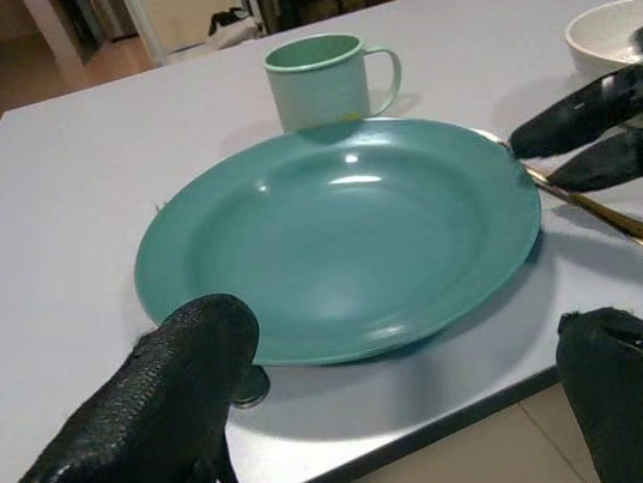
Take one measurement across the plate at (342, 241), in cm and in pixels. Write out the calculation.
True span ≈ 22.6 cm
Edge pixels: (137, 288), (539, 198)
Span in the image = √((539 − 137)² + (288 − 198)²) = 412 px
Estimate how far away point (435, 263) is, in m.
0.280
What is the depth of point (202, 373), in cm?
7.5
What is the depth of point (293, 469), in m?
0.210
